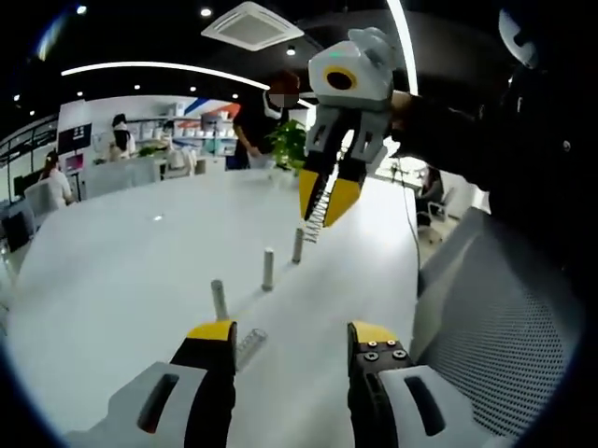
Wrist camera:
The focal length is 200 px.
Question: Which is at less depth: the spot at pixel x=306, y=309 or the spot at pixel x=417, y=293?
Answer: spot at pixel x=306, y=309

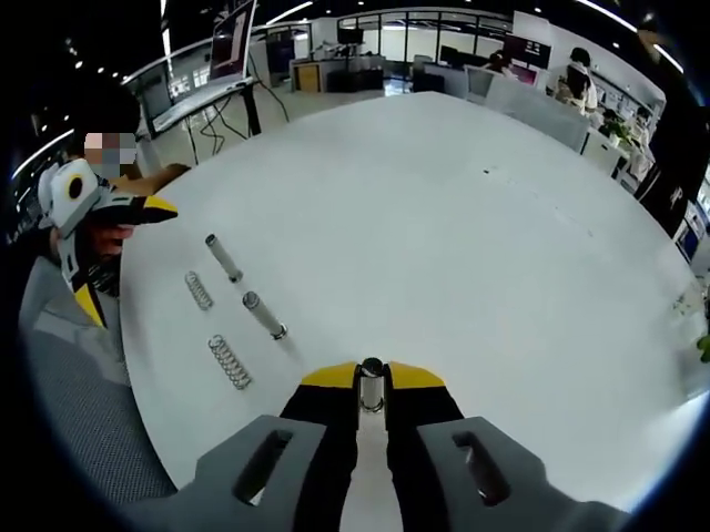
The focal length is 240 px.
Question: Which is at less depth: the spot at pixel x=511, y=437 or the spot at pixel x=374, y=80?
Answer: spot at pixel x=511, y=437

